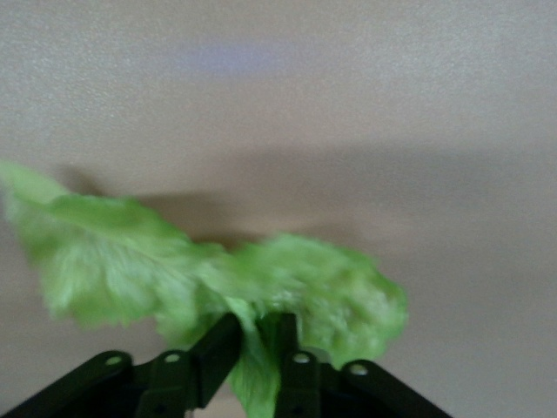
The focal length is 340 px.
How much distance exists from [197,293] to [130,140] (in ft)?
0.217

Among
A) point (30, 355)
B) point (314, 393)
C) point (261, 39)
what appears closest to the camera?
point (314, 393)

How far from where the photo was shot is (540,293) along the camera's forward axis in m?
0.175

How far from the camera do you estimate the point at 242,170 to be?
0.462 feet

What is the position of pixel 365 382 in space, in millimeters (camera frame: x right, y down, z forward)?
(26, 53, 103)

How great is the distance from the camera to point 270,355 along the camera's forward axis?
134mm

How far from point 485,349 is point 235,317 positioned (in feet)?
0.452

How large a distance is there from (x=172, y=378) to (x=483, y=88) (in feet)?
0.542

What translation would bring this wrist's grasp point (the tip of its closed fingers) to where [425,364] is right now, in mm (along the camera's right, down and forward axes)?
(87, 22, 13)

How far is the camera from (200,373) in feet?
0.362

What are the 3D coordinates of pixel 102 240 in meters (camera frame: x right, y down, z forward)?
(-0.067, 0.011, 0.125)

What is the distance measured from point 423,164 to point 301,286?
7.7 centimetres

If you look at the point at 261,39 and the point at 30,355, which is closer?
the point at 261,39

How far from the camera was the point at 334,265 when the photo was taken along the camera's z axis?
134mm

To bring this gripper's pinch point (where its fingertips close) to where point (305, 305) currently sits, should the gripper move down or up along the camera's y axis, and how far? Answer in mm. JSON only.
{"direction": "up", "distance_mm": 22}

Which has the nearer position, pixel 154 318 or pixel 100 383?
pixel 100 383

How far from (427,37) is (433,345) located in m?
0.148

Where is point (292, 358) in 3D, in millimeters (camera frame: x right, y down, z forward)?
(4, 51, 116)

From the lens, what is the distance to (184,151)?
5.36 inches

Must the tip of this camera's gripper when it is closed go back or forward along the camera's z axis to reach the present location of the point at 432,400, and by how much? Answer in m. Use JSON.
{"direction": "forward", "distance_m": 0.020}

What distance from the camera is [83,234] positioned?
12.5 centimetres

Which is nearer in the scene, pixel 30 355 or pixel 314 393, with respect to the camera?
pixel 314 393

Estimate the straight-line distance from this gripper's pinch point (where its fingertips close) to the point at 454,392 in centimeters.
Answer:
11.6

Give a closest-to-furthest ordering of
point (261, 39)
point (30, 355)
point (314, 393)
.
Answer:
point (314, 393) → point (261, 39) → point (30, 355)

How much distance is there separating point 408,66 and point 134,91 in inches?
4.36

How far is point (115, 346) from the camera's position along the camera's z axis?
0.501ft

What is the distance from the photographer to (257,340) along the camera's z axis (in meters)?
0.134
